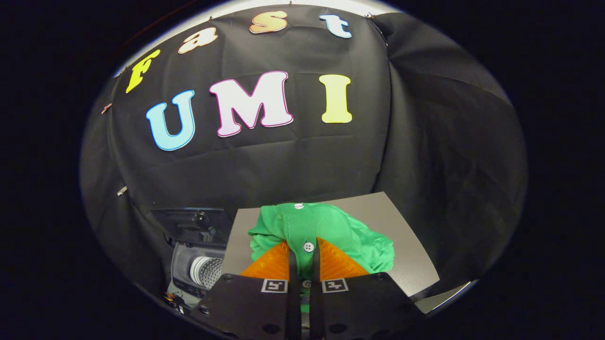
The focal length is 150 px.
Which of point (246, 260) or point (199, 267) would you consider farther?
point (199, 267)

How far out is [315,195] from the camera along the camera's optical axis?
3.018 feet

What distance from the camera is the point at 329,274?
0.259 feet

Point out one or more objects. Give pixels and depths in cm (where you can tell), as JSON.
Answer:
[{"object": "table", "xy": [416, 264], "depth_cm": 18.6}, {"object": "green garment", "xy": [326, 231]}, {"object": "washing machine", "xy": [198, 264], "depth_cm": 46.6}]

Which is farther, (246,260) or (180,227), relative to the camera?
(180,227)

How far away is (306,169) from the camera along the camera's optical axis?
32.33 inches

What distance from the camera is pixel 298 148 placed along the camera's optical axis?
29.61 inches

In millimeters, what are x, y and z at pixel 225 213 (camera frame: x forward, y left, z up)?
(370, 221, -116)

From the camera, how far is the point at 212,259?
50.4 centimetres

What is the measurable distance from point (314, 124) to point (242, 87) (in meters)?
0.41

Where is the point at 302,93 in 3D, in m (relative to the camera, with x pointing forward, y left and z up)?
(0.618, 0.017, 0.440)

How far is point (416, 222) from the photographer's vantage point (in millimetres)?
725

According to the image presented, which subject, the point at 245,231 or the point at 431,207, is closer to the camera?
the point at 245,231

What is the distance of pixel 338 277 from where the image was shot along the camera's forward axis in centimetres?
7.4

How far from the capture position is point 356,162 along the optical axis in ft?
2.85

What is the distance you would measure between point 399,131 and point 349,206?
0.65 meters

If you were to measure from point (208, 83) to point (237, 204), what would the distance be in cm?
76.1

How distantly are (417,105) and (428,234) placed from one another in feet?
2.69
